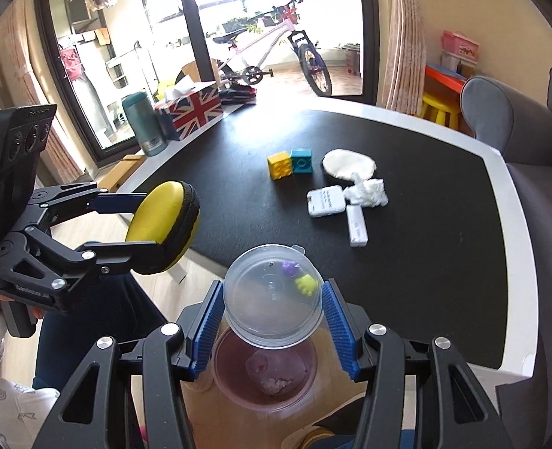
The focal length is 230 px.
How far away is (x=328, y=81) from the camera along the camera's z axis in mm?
1613

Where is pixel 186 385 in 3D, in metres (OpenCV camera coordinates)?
(-0.249, 0.448, 0.493)

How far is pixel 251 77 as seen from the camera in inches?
56.08

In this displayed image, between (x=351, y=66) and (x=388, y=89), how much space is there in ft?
4.211

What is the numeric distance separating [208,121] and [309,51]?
1.384m

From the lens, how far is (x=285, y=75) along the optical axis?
220.7 cm

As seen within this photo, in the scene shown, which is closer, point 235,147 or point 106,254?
point 106,254

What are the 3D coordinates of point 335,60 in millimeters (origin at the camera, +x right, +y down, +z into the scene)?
(723, -1982, 2203)

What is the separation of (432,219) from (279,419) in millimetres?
595

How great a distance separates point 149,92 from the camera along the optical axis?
222.6cm

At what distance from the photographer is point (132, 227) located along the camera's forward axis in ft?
0.522

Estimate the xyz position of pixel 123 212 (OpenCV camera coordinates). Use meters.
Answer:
(-0.137, -0.011, 0.175)

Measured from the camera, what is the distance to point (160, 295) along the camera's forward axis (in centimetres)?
74.5

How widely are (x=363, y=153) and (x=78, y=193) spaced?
0.410m

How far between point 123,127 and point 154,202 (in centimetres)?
281.3

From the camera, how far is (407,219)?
0.270 m

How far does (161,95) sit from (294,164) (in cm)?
294.0

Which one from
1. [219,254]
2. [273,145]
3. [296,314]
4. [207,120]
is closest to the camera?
[296,314]

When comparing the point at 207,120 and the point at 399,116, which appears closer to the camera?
the point at 399,116

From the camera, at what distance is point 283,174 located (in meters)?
0.347

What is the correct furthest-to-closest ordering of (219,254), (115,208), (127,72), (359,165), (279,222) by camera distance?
(127,72) → (359,165) → (279,222) → (219,254) → (115,208)

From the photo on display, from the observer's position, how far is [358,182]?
26.9 centimetres

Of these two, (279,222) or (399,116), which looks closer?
(279,222)
